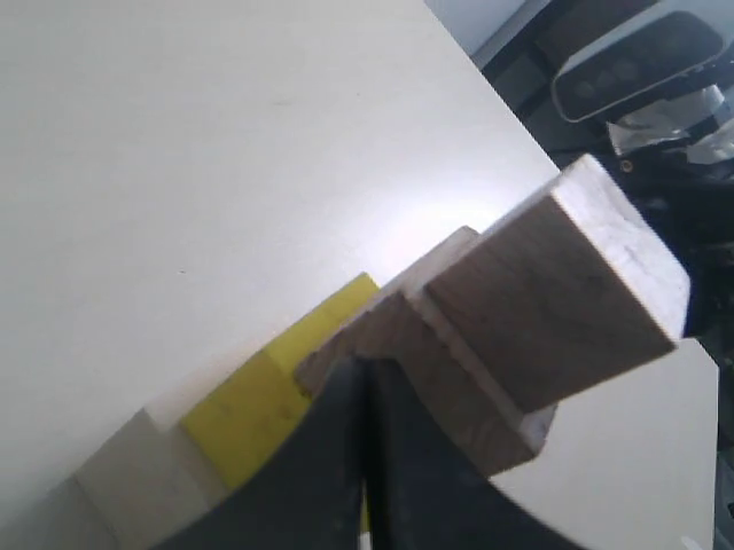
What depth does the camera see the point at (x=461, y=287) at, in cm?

12.6 centimetres

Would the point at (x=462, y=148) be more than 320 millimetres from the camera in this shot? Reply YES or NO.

YES

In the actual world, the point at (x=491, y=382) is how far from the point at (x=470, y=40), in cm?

109.7 centimetres

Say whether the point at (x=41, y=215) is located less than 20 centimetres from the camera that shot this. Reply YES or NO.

NO

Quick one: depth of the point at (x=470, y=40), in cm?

111.7 centimetres

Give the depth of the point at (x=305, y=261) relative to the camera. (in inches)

15.5 inches

